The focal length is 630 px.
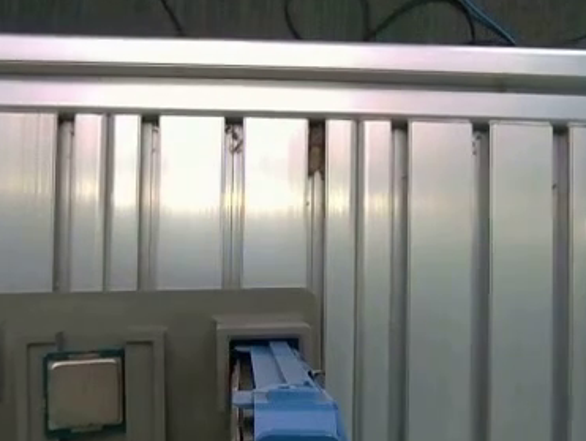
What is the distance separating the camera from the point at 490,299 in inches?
12.12

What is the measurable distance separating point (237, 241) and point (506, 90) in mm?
154

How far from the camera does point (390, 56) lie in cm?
31.1

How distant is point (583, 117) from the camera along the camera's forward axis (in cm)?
31.9

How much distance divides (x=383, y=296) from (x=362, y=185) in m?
0.054

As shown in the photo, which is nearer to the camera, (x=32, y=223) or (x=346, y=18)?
(x=32, y=223)

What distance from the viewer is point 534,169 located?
31.6cm

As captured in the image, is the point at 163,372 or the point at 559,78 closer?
the point at 163,372

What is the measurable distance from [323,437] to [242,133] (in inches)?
7.95

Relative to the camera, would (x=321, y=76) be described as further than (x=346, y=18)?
No

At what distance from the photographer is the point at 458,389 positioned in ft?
0.994

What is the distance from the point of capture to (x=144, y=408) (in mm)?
270

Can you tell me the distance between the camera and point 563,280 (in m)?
0.314

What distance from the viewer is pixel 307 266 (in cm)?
30.0

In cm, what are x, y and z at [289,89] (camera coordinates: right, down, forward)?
(-0.2, -6.3, 30.7)

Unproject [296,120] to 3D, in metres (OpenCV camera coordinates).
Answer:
(0.001, -0.048, 0.305)

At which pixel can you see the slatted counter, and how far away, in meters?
(503, 260), 0.311 meters

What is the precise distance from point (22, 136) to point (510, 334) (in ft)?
0.829
